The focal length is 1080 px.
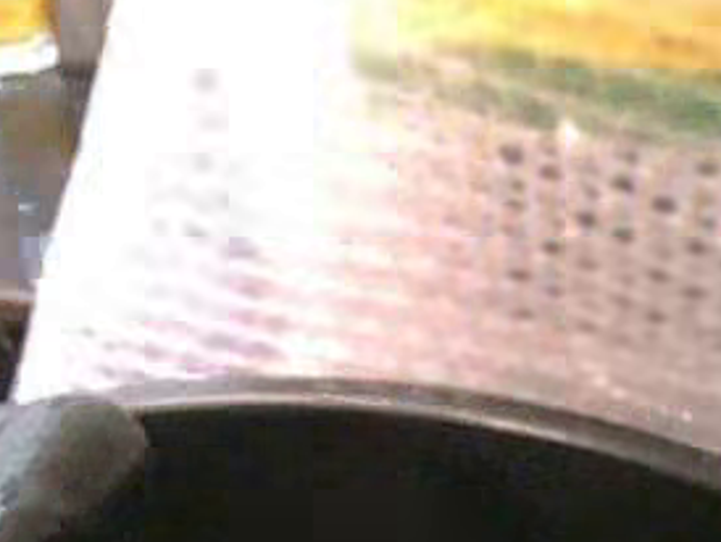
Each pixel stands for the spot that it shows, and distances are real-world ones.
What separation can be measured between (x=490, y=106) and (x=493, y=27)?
0.53 inches

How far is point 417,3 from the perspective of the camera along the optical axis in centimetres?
18.1

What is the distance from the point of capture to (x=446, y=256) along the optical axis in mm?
201

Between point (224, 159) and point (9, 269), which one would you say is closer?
point (224, 159)

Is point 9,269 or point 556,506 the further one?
point 9,269

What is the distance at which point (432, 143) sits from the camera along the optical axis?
0.191m

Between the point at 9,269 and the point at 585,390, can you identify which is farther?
the point at 9,269

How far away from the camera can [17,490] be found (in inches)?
3.01

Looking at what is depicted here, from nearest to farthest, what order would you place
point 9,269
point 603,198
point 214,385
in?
point 603,198 < point 214,385 < point 9,269

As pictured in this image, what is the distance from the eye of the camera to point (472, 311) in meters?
0.204

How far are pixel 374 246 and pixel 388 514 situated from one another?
59 mm

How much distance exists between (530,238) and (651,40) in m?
0.041

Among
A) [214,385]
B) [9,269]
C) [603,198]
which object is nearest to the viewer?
[603,198]

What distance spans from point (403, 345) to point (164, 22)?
0.076m

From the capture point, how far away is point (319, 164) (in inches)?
7.91

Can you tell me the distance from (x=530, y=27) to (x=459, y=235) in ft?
0.132

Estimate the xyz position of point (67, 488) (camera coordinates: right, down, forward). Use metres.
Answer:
(-0.022, 0.016, 0.080)

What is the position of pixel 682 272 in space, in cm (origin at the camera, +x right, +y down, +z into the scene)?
(5.6, 0.0, 18.4)

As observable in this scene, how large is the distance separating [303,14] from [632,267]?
7.2cm

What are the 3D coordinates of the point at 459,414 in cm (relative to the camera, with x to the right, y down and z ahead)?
(2.0, 2.9, 21.4)

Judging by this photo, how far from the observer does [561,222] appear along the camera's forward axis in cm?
19.0

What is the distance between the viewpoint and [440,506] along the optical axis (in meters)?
0.220

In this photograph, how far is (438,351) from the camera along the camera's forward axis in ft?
0.689
